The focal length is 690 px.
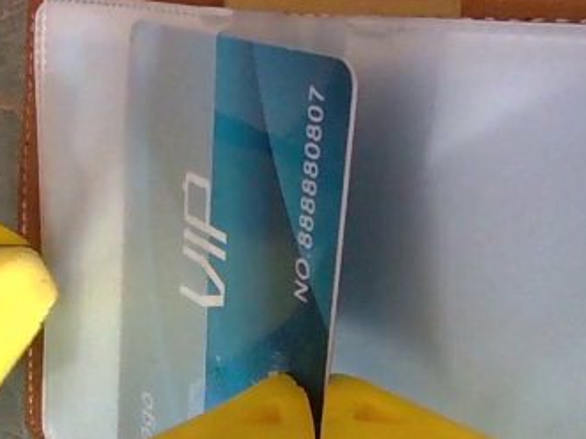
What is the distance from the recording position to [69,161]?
140 mm

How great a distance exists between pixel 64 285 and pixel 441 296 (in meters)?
0.086

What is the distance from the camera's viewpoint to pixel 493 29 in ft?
0.281

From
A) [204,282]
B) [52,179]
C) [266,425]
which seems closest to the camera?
[266,425]

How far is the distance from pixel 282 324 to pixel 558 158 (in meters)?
0.041

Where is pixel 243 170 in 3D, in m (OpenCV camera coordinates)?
(-0.007, -0.007, 0.094)

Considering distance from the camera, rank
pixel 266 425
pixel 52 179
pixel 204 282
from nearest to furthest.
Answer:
pixel 266 425 < pixel 204 282 < pixel 52 179

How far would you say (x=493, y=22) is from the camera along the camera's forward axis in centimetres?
8.6

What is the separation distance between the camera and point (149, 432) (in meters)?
0.128

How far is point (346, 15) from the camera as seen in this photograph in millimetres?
99

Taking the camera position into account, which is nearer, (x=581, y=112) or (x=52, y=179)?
(x=581, y=112)

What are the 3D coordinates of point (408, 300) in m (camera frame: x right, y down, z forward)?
(0.016, 0.011, 0.100)

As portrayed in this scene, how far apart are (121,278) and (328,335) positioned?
5.6 centimetres

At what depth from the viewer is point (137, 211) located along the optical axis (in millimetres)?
121

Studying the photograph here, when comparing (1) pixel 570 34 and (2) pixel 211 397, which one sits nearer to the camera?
(1) pixel 570 34

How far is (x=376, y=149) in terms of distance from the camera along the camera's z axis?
9.8cm

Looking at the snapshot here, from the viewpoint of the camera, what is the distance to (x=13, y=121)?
168 millimetres

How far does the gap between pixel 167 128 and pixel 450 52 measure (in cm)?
4.6

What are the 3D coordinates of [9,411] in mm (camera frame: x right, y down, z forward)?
(-72, 48, 183)

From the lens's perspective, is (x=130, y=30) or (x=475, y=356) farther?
(x=130, y=30)

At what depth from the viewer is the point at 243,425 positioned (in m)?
0.079

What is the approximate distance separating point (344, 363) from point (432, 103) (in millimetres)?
43

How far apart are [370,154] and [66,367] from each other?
0.294 ft
